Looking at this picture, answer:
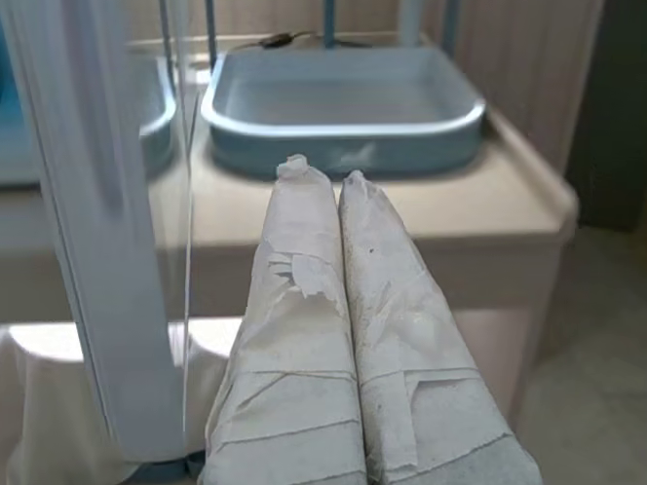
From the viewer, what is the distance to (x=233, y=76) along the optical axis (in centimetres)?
99.2

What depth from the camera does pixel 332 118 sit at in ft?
2.902

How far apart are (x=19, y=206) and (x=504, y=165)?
21.67 inches

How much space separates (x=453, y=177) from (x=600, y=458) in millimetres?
1096

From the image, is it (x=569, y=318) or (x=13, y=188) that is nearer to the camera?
(x=13, y=188)

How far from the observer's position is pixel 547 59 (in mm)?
1256

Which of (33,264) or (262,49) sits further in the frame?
(262,49)

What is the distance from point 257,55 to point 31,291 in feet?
1.818

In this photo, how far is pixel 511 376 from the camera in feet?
2.535

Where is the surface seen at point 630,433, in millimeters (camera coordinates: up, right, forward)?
(-466, 744, 1590)

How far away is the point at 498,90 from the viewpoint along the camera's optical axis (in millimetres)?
1278

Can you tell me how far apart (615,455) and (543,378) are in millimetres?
249

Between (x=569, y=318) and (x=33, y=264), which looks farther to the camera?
(x=569, y=318)

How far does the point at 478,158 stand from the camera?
778mm

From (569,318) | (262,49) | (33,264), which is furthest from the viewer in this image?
(569,318)

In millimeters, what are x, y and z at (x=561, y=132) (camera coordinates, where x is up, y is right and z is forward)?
(227, 489, 1341)

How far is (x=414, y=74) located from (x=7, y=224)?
64.4 cm

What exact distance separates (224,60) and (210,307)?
46.1cm

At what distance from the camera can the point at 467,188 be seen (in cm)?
71.8

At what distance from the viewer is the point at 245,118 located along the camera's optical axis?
0.877 m

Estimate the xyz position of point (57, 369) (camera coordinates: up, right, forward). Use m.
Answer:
(-0.171, -0.357, 0.830)

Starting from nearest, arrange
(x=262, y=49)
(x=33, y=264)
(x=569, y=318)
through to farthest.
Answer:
(x=33, y=264) → (x=262, y=49) → (x=569, y=318)

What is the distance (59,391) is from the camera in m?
0.839
